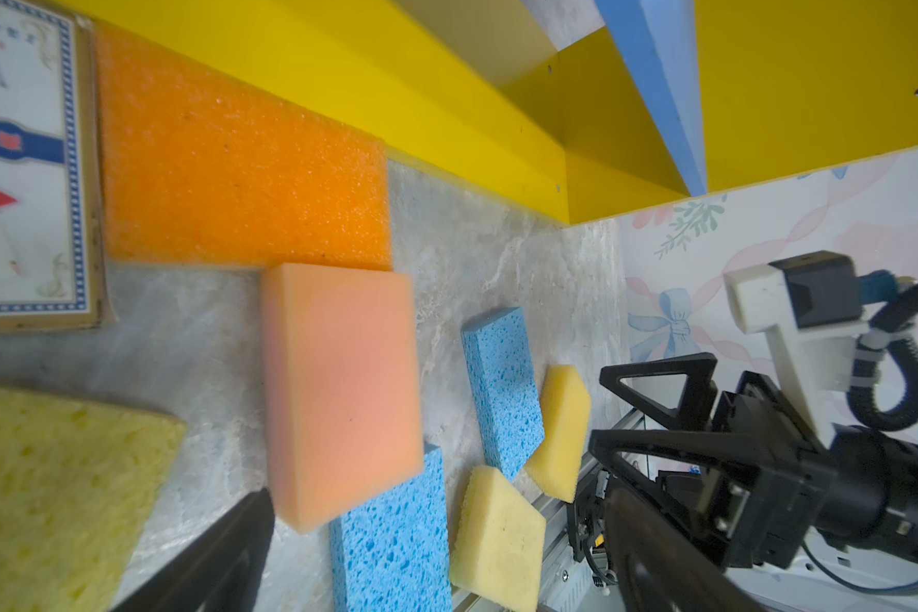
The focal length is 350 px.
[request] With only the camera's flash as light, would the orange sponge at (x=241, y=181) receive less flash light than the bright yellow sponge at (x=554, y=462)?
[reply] no
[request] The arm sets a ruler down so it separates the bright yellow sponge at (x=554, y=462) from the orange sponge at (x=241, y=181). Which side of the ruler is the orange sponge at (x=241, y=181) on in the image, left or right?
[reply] left
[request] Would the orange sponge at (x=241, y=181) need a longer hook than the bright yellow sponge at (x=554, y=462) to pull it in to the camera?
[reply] no
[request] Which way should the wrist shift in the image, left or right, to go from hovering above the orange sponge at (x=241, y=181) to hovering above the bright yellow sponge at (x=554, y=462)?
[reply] right
